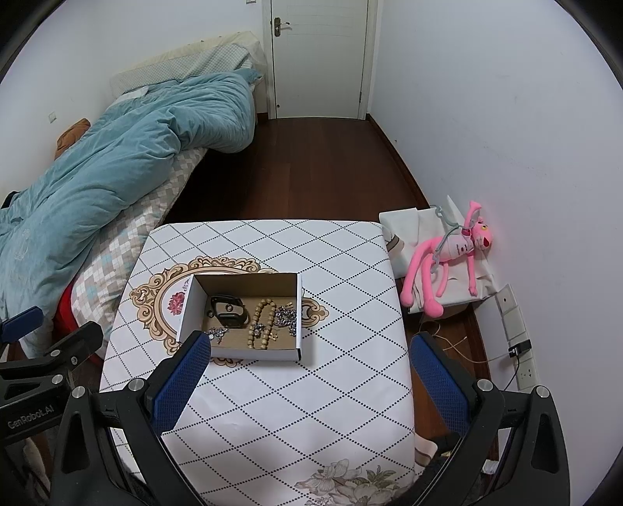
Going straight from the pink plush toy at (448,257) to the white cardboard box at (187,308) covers 79cm.
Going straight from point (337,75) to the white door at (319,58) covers 22cm.
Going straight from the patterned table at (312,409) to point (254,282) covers 22cm.
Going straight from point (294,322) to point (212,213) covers 100cm.
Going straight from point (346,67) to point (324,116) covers 55cm.
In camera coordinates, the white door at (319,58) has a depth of 147cm.
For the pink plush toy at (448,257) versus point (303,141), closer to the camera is the pink plush toy at (448,257).
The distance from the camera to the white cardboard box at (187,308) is 33cm.
